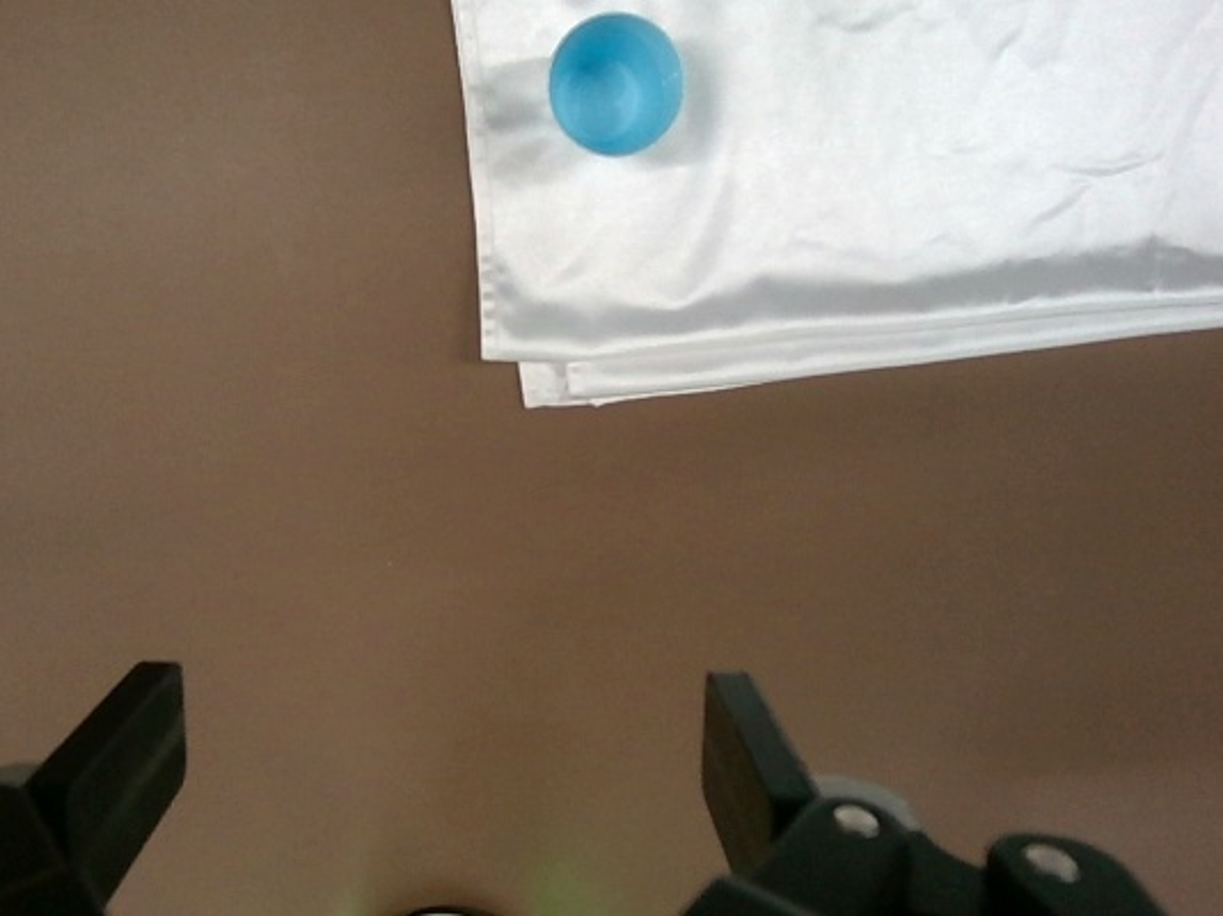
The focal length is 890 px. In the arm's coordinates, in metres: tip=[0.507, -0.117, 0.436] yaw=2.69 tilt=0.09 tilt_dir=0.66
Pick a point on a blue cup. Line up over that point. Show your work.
Blue cup: at (614, 69)
Spot straight below the gripper: (511, 361)
Error right in the image ~ 0.063 m
Error up in the image ~ 0.173 m
Image right, in the arm's axes = (cos(yaw), sin(yaw)) = (cos(2.69), sin(2.69)) = (-0.900, 0.436)
Image up, in the arm's axes = (-sin(yaw), cos(yaw)) = (-0.436, -0.900)
Move = error right * image right + error up * image up = 0.063 * (-0.900, 0.436) + 0.173 * (-0.436, -0.900) = (-0.132, -0.128) m
New position = tip + move = (0.507, -0.117) + (-0.132, -0.128) = (0.375, -0.245) m
Distance to move = sqrt((-0.132)**2 + (-0.128)**2) = 0.184 m
Lined up before moving (within 0.02 m)? 0.184 >= 0.02, so no
